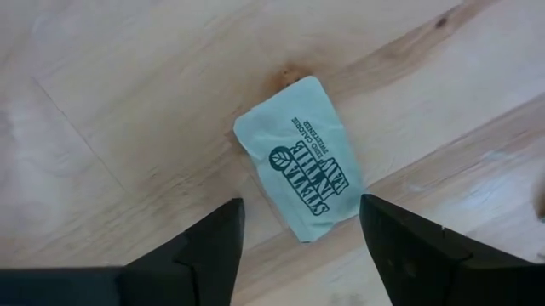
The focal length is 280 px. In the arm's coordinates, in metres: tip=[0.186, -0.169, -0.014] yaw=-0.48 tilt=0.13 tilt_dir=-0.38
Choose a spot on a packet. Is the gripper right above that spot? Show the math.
Packet: pixel (300, 159)
Where the gripper would land: (300, 203)
Error right in the picture ≈ -0.002 m
Error up in the picture ≈ 0.021 m
Picture right, in the arm's axes = (cos(yaw), sin(yaw)) = (cos(-0.48), sin(-0.48)) = (0.887, -0.462)
Picture up, in the arm's axes = (-sin(yaw), cos(yaw)) = (0.462, 0.887)
Move = error right · picture right + error up · picture up = -0.002 · (0.887, -0.462) + 0.021 · (0.462, 0.887) = (0.008, 0.020) m
Target = tip + move = (0.186, -0.169) + (0.008, 0.020) = (0.194, -0.149) m
Distance to move = √(0.008² + 0.020²) = 0.022 m
Lined up (within 0.02 m)? 0.022 ≥ 0.02, so no
